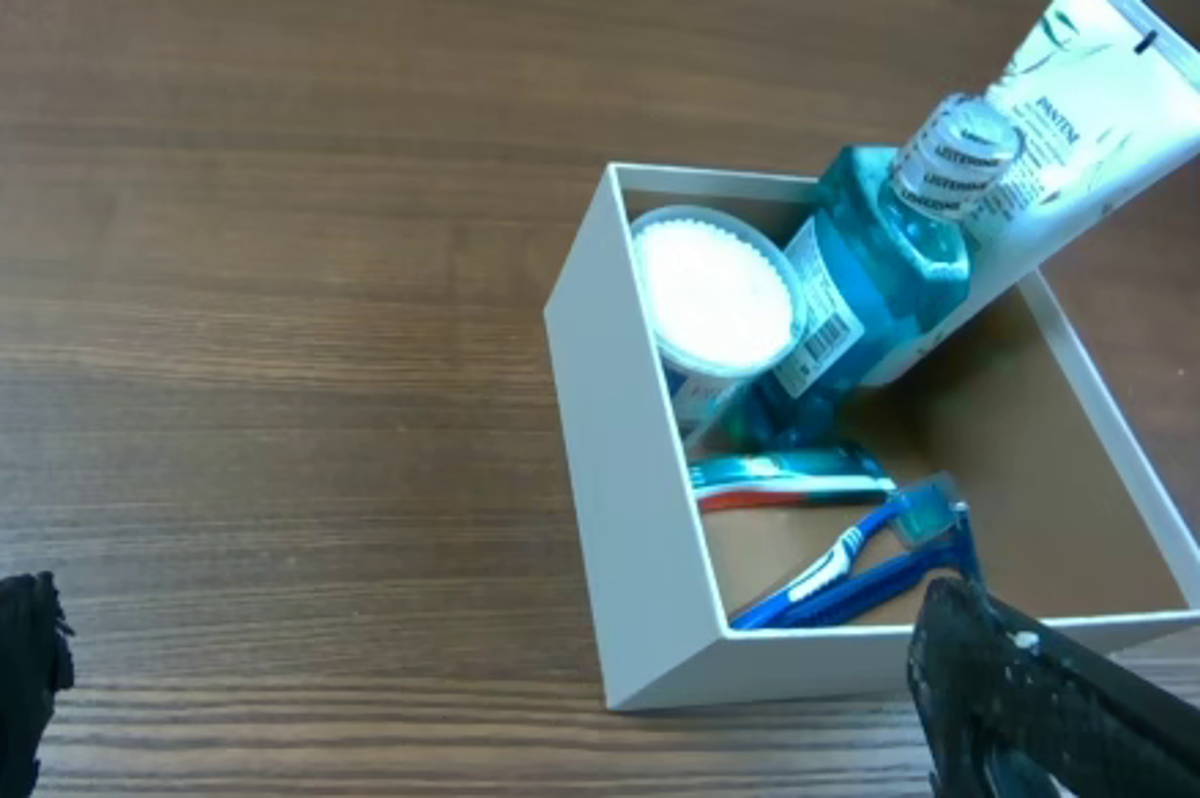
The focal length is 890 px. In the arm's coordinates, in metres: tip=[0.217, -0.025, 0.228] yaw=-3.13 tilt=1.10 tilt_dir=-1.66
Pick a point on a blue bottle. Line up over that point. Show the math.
Blue bottle: at (876, 250)
Spot straight below the gripper: below the image
Gap right in the image ≈ 0.168 m
Gap up in the image ≈ 0.181 m
Image right, in the arm's axes = (cos(yaw), sin(yaw)) = (cos(-3.13), sin(-3.13)) = (-1.000, -0.012)
Image up, in the arm's axes = (-sin(yaw), cos(yaw)) = (0.012, -1.000)
Move = gap right × image right + gap up × image up = 0.168 × (-1.000, -0.012) + 0.181 × (0.012, -1.000) = (-0.166, -0.183) m
Target = tip + move = (0.217, -0.025) + (-0.166, -0.183) = (0.051, -0.208) m
Length of the move = √((-0.166)² + (-0.183)²) = 0.247 m
Already lined up (within 0.02 m)? 0.247 ≥ 0.02, so no
